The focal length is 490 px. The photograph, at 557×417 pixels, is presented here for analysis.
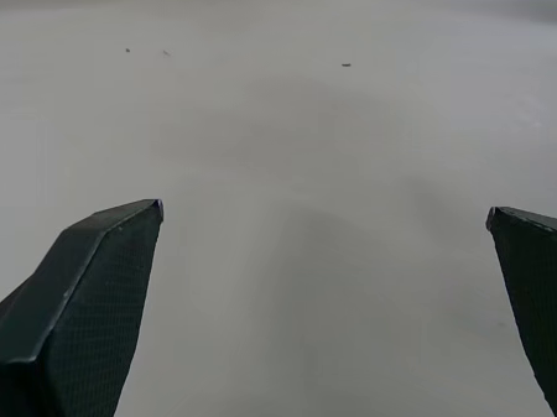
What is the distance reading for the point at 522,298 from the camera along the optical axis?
3.44 inches

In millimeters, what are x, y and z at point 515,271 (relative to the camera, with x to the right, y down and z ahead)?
(45, 12, 91)

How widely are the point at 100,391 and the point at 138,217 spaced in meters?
0.03

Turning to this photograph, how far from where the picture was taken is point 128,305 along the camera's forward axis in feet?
0.27

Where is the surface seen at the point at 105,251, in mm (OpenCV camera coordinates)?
(-26, 6, 73)

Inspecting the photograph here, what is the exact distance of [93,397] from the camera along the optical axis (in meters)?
0.07

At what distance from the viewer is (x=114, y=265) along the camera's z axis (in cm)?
7.6

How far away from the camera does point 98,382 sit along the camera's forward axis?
70 millimetres

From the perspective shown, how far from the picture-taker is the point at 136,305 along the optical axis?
0.281 ft

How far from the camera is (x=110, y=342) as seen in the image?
0.241 ft

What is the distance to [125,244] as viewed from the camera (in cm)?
8.1

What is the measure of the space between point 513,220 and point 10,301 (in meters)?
0.09

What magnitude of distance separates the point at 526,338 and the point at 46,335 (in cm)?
7.6

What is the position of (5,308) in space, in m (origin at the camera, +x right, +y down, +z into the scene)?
(-0.036, 0.013, 0.065)

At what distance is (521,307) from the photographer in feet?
0.29
